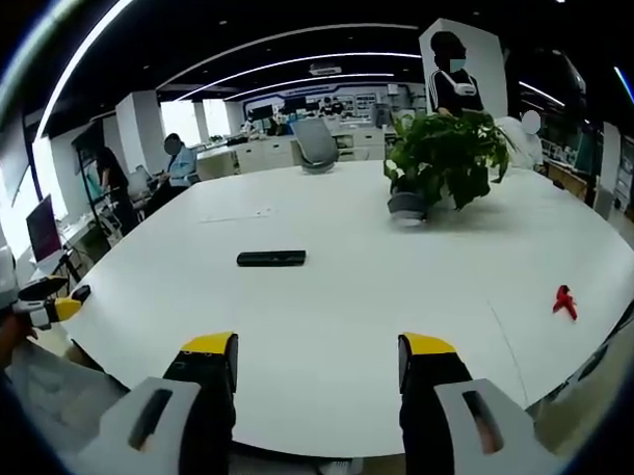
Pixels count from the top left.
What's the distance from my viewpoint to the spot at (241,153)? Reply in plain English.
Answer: 8.9 feet from the camera.
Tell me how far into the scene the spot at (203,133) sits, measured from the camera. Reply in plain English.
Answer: 15.7 feet, roughly.
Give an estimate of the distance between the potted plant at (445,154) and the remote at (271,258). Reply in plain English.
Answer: Roughly 1.5 feet.
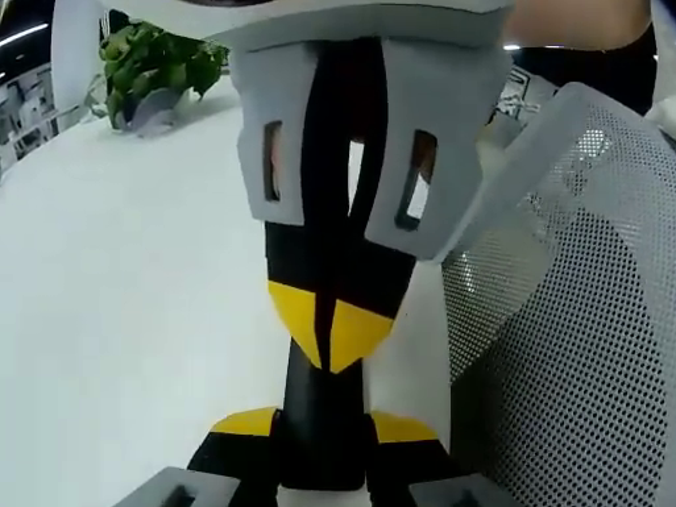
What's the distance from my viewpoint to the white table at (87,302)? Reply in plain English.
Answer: 0.5 feet from the camera.
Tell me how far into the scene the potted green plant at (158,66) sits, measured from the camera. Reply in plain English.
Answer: 1.2 feet, roughly.
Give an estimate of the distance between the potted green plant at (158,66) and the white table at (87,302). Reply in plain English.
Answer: Roughly 1.7 feet.
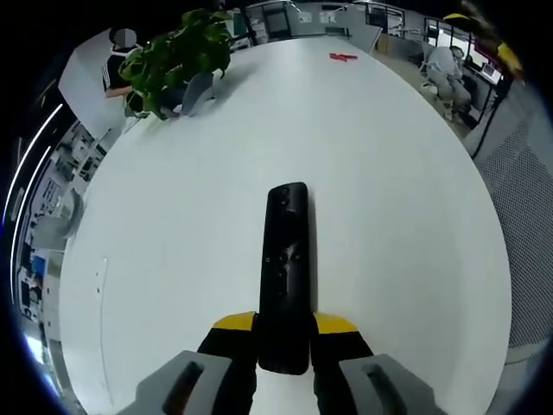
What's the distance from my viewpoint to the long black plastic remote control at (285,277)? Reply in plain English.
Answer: 0.4 feet from the camera.
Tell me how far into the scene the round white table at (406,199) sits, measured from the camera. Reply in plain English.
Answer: 0.5 feet, roughly.
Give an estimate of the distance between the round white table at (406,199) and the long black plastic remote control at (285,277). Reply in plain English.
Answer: Roughly 0.4 feet.
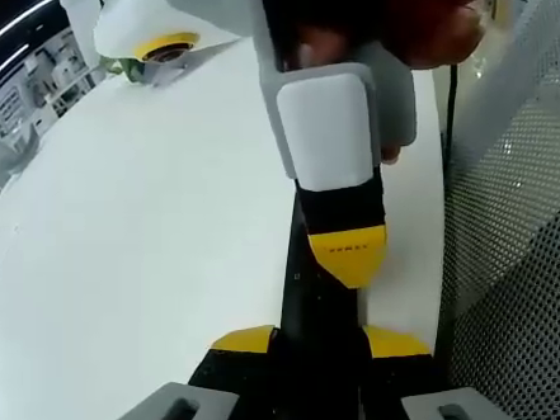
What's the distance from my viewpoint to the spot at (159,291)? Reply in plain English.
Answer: 0.6 feet from the camera.
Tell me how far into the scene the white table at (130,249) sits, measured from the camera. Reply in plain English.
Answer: 0.7 feet, roughly.
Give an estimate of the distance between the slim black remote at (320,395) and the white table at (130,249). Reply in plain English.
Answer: Roughly 0.6 feet.
